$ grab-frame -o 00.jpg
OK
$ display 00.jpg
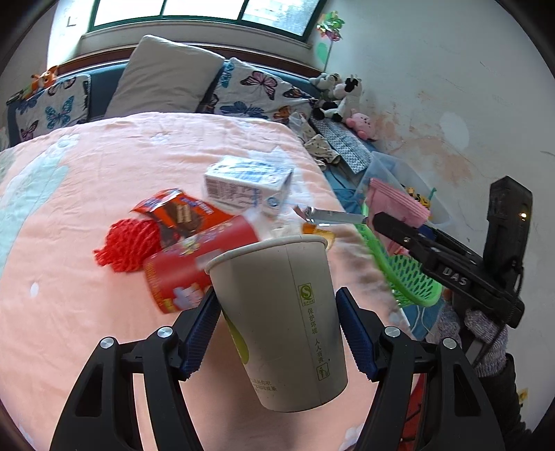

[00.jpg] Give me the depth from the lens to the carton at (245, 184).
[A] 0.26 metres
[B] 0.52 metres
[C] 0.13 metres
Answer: A
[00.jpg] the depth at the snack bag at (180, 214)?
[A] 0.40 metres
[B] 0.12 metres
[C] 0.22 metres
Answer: C
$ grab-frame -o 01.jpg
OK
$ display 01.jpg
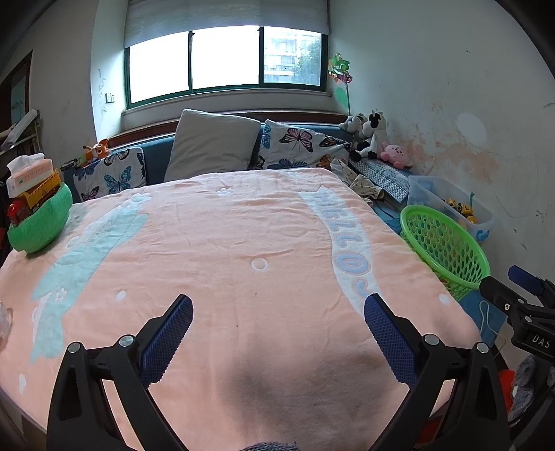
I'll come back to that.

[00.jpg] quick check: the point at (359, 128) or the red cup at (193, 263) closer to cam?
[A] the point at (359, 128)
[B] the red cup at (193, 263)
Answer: B
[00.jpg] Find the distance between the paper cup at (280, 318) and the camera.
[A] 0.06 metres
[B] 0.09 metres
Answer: B
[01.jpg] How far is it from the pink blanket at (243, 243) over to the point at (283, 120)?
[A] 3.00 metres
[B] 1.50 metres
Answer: B
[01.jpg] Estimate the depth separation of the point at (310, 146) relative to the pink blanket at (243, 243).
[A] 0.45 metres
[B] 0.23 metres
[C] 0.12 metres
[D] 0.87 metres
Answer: D
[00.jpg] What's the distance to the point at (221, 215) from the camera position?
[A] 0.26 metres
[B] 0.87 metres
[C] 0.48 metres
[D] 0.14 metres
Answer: A
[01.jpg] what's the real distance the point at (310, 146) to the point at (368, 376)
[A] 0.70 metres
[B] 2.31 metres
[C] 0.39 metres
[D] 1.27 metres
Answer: D
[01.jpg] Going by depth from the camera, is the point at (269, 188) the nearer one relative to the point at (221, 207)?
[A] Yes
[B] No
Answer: B
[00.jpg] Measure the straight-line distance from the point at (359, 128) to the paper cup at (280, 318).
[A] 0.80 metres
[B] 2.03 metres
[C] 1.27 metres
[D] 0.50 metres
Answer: C
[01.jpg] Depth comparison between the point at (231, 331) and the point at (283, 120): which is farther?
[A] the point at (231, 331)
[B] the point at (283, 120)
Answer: B
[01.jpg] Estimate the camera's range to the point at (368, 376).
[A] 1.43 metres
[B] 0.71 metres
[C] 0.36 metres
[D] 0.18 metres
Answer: D
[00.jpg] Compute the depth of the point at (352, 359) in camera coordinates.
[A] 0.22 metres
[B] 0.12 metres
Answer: A
